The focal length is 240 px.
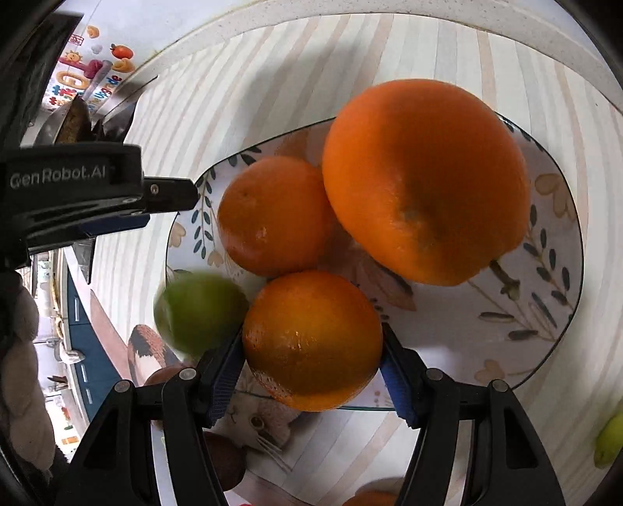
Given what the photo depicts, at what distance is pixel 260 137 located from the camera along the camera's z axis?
0.174m

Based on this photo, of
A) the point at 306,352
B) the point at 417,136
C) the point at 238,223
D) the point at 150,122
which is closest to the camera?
the point at 417,136

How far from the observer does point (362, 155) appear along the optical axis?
0.064 m

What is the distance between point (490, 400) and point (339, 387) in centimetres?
5.7

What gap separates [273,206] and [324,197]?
0.023 meters

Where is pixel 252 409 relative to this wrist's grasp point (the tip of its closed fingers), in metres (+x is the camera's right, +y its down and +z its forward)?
(-0.047, 0.081, 0.037)

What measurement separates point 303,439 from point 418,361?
0.416 feet

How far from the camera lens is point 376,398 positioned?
0.366ft

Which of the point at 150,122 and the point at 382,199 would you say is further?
the point at 150,122

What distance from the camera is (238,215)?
4.09 inches

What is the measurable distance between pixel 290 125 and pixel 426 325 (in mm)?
167

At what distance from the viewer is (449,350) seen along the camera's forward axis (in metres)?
0.106

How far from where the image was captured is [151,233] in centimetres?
23.2

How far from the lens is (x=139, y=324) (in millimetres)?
241

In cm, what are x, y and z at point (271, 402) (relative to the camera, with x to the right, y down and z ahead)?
(-2.9, 10.4, 15.9)

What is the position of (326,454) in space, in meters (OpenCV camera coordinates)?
(0.012, 0.143, 0.140)

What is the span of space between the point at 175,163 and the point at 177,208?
0.158m

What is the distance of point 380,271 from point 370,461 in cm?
13.8

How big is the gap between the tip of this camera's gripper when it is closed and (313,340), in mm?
47

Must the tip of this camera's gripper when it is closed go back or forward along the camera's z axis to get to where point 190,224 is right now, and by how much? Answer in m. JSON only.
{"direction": "forward", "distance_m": 0.041}

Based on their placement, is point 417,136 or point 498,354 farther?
point 498,354

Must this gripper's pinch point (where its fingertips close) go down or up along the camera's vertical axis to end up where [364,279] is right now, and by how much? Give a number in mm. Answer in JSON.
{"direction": "up", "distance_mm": 28}

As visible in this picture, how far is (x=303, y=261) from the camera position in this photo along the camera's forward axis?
0.367 ft

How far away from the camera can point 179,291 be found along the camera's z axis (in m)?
0.122

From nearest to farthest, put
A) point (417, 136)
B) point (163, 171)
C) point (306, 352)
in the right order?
point (417, 136), point (306, 352), point (163, 171)

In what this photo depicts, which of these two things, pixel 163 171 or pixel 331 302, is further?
pixel 163 171

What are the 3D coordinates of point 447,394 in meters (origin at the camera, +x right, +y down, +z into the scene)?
(0.043, 0.041, 0.058)
